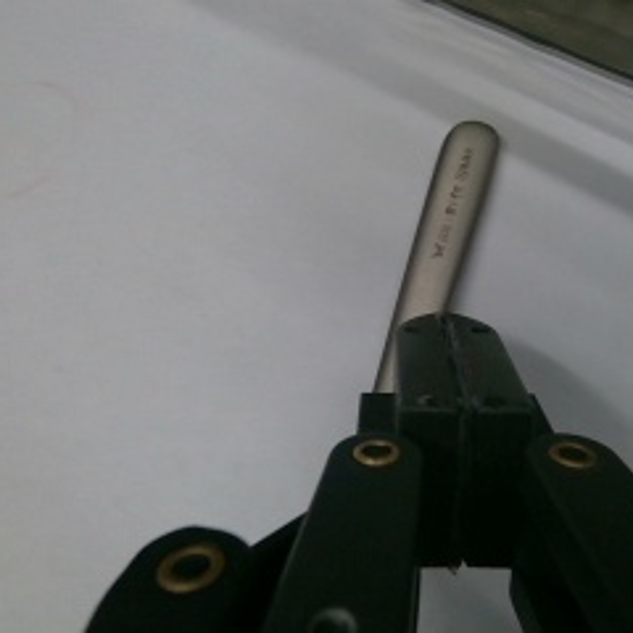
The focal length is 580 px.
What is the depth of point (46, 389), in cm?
12.6
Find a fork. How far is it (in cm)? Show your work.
Pixel: (452, 214)
Endpoints: (412, 251), (459, 267)
Size in the image = sqrt((459 - 412)**2 + (267 - 251)**2) = 50 px
True size ~ 1.1 cm
Distance = focal length * true size / size in the image = 580 * 1.1 / 50 = 12.8 cm
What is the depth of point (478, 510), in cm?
7.5
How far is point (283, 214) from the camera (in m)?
0.134
